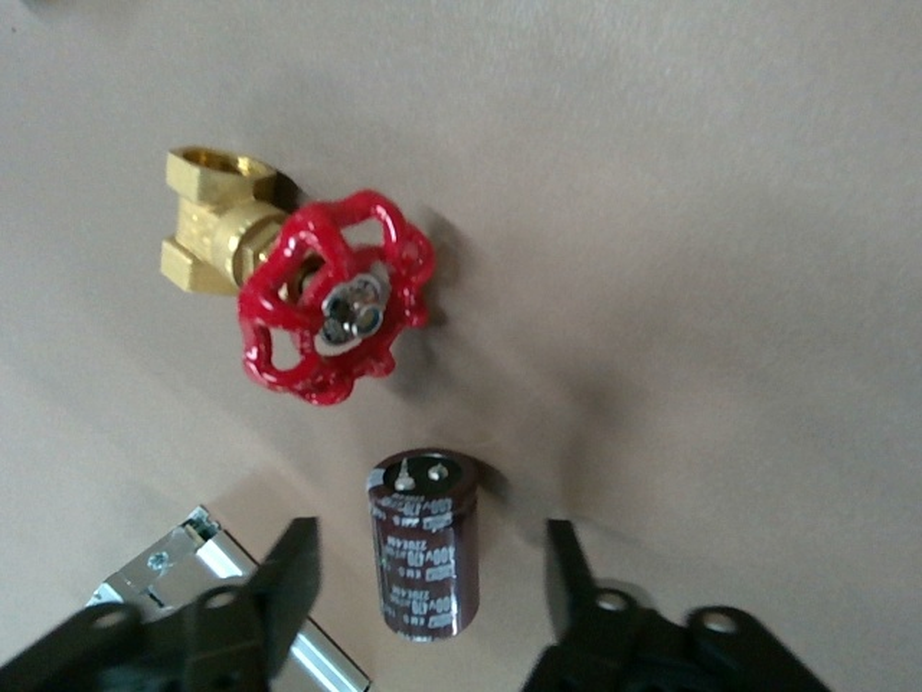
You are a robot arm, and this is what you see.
Query: Which way is the red valve from the gripper, left or right?
Result: left
Query: Depth of the red valve from the viewer? Round it. Write numbers in words.
Result: twelve centimetres
Query: How far does the dark cylindrical capacitor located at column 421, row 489 lie from the point of view of this shot? Round it. Write numbers in words.
Result: fifteen centimetres
Query: alignment move for the dark cylindrical capacitor? Round it. Write numbers in words.
Result: left: zero centimetres, up: three centimetres
